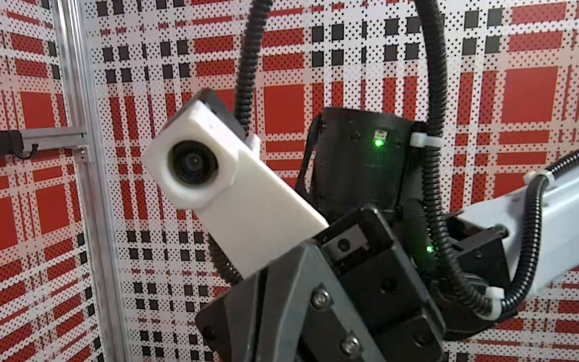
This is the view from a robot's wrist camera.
<question>What distance separates the surface at [455, 247] from the camera? Roughly is fine. Tell me briefly.</question>
<answer>Maybe 269mm.</answer>
<question>Give me the direct distance from the surface at [455, 247] to the surface at [510, 113]. Roughly is fine. Tell me briefly.</question>
<answer>Estimated: 453mm.</answer>
<question>Tell me the distance from the viewpoint to the surface at [261, 118]. Roughly is fine. Answer in a sentence.</question>
<answer>It's 699mm away.</answer>
<question>Need depth of the surface at [110, 108] from the camera. Roughly is fine. Answer in a sentence.</question>
<answer>It's roughly 736mm from the lens.</answer>
<question>What's the range from the camera to the surface at [21, 335]? Roughly is fine. Tell me briefly.</question>
<answer>Around 586mm.</answer>
<question>Distance of the surface at [345, 297] from the lens? Roughly is fine. Tell me briefly.</question>
<answer>166mm or so.</answer>
